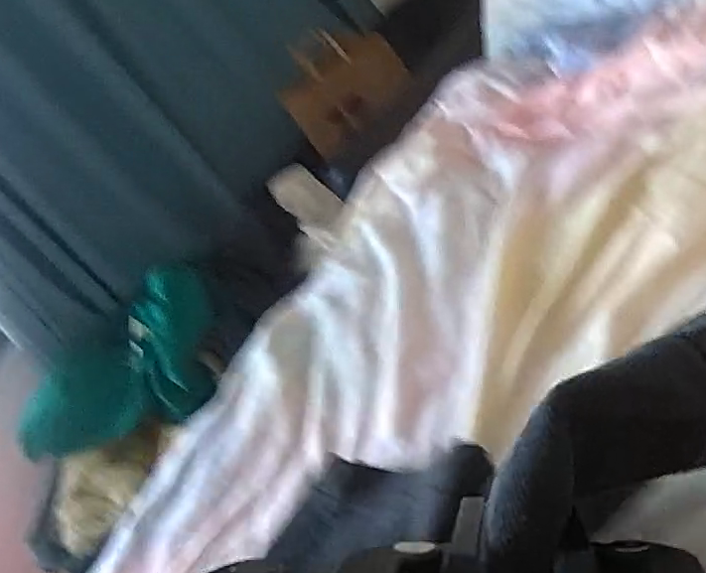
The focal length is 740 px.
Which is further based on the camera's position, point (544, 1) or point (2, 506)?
point (2, 506)

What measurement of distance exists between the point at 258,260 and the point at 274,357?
2.534 feet

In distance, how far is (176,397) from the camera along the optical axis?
4.520 ft

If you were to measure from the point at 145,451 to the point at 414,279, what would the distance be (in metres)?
1.021

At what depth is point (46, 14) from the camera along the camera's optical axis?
1.770 m

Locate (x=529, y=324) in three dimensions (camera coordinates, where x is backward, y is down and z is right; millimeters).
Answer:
(-430, 22, 105)

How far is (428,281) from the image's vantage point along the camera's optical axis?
1.900 ft

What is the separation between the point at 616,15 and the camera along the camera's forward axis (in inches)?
28.45

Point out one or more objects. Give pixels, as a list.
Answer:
- green cloth (132,358)
- black trousers (688,398)

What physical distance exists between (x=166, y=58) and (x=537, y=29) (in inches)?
51.26

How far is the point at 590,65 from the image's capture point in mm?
673

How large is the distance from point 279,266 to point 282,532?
37.96 inches

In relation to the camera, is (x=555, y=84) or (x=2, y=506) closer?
(x=555, y=84)

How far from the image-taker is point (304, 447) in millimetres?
553

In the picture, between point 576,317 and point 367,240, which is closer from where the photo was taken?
point 576,317

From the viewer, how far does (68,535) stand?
4.570 feet

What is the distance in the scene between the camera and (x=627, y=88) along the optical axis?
1.894ft

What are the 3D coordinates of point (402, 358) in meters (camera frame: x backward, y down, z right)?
(-0.520, 0.050, 0.035)
